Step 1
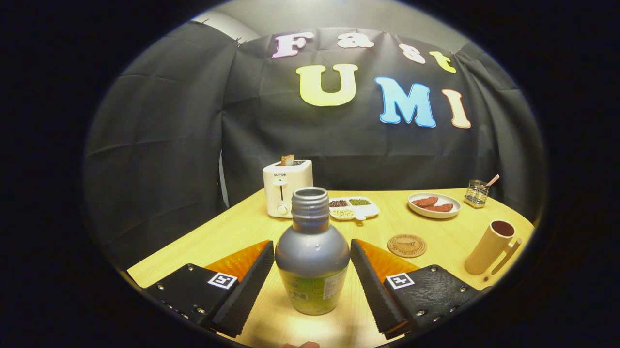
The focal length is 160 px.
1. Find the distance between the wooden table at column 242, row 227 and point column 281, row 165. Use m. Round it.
0.22
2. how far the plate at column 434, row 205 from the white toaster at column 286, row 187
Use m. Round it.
0.45
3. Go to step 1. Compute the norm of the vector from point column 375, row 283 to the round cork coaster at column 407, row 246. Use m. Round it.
0.23
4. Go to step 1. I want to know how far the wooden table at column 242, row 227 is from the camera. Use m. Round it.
0.36
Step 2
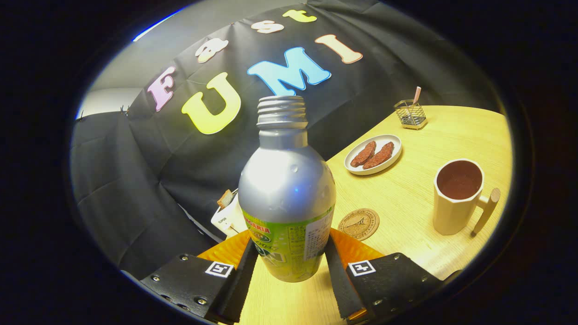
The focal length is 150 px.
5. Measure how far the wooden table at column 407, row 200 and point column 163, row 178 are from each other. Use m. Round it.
1.05
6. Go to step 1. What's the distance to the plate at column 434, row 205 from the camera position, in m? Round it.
0.40
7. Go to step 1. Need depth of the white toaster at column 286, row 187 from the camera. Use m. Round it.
0.37
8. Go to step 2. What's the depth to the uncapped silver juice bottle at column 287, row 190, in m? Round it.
0.07
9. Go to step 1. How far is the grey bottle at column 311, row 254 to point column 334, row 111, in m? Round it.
0.68
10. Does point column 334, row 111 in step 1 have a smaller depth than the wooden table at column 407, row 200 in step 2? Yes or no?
No
